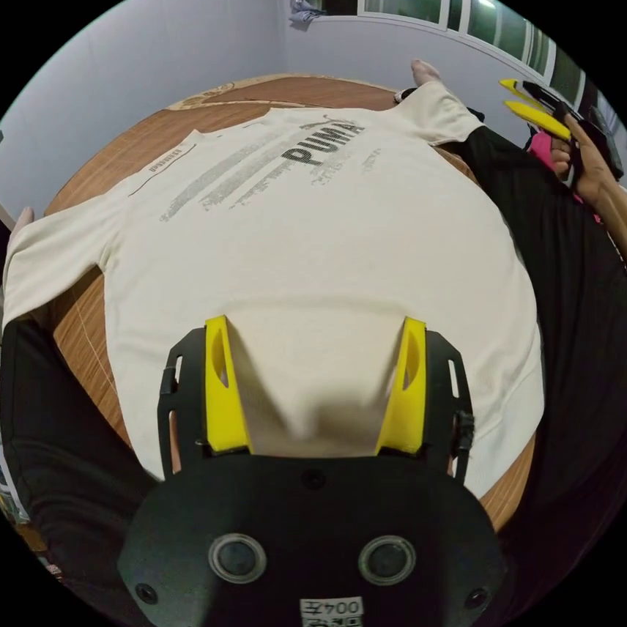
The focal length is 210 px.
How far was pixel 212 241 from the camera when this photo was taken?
0.728 ft

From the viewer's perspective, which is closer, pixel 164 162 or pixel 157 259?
pixel 157 259

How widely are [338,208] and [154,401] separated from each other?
0.982ft

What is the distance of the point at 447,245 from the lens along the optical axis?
223mm

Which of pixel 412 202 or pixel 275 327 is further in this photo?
pixel 412 202

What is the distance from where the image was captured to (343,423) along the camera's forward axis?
0.151 m

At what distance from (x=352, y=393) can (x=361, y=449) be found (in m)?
0.048

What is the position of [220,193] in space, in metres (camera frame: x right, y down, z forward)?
(-0.139, -0.180, 0.260)

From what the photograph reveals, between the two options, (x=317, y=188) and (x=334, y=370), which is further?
(x=317, y=188)

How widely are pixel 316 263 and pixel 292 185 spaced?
0.475 ft

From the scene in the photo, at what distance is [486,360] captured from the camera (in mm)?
167

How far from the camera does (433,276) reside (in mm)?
204

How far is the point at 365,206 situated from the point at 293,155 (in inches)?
7.00

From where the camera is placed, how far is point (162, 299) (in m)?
0.192

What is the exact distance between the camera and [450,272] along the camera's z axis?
0.680 ft

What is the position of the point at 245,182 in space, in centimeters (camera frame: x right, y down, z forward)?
(-10.3, -20.1, 26.8)

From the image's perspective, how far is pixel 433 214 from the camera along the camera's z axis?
0.798 ft

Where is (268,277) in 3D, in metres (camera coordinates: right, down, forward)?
(-0.045, -0.036, 0.202)

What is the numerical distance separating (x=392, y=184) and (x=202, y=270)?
290 mm

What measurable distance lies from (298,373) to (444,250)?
22.3 cm

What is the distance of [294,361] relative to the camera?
0.560ft
